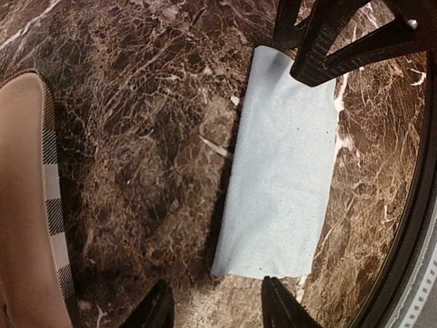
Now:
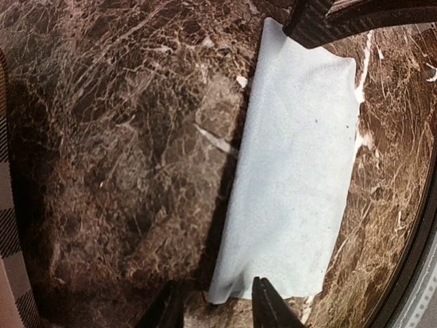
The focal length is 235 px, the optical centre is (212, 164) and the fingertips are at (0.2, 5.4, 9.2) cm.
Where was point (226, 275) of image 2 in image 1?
[226, 253]
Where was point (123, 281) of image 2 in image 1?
[143, 260]
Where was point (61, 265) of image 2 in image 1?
[93, 247]
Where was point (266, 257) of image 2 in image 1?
[259, 240]
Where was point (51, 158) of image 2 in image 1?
[88, 162]
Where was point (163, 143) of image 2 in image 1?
[175, 150]
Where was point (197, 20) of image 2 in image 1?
[198, 53]
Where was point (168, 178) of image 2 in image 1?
[180, 176]
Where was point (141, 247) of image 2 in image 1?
[158, 230]
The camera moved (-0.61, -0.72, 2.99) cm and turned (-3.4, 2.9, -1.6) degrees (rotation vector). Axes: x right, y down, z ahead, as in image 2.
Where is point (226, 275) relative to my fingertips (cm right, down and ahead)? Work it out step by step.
Same point in image 1: (226, 253)
Lens distortion: large, but it mostly cancels out here
With the camera's turn undone = (226, 253) rotated by (3.4, -2.9, 1.6) degrees = (212, 237)
Disparity in y = 237 - 275 = -38 px
Pixels from centre = 237 - 164 = 73 px
Depth = (focal length * move down - pixels from centre * move ahead) / disparity = (235 * (-0.72) - 73 * 2.99) / (-38) = (-169.2 - 218.27) / (-38) = -387.47 / (-38) = 10.2 cm
Right of the camera ~ 0.6 cm
Down from the camera ~ 5.2 cm
Offset = (right, down, depth) - fingertips = (0.6, 5.2, 10.2) - (0.2, 5.4, 9.2) = (0.4, -0.2, 1.0) cm
If I closed now, would that point be between the fingertips? maybe
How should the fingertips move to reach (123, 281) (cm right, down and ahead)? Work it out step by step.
Same point in image 1: (143, 260)
Lens distortion: too large to triangulate
Depth by eye ~ 9.0 cm
Right of the camera ~ -4.0 cm
Down from the camera ~ 5.2 cm
Offset = (right, down, depth) - fingertips = (-4.0, 5.2, 9.0) - (0.2, 5.4, 9.2) = (-4.2, -0.2, -0.2) cm
If I closed now, would that point be between the fingertips? maybe
